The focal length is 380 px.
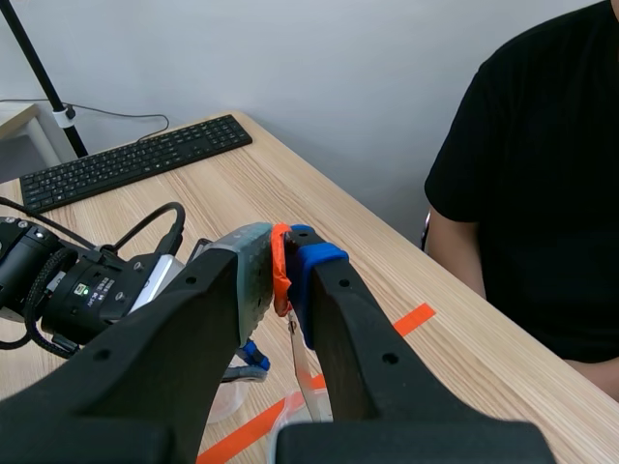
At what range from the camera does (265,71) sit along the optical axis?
816 millimetres

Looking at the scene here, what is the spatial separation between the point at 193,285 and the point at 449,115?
876mm

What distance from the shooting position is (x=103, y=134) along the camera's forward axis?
97.4 cm

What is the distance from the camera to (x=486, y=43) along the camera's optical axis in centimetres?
74.2

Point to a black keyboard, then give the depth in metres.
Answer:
[134, 159], 0.718 metres

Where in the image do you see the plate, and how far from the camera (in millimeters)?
(293, 413), 385 millimeters

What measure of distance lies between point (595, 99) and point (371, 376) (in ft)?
1.66

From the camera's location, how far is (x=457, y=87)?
0.81 m

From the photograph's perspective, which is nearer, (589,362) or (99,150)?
(589,362)

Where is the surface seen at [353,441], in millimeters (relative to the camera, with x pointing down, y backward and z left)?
(24, -43, -4)

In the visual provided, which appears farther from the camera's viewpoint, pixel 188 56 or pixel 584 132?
pixel 188 56

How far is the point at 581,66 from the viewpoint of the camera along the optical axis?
0.43 meters

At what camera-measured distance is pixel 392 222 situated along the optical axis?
42.57 inches

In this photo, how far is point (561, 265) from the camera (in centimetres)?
53.1

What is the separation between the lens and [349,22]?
73.4 centimetres

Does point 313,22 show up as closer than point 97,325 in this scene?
No

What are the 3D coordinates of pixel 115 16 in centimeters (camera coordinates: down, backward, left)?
(-44.0, -77.0, 41.2)

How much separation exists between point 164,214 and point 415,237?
733 mm

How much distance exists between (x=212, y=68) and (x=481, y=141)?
592 mm
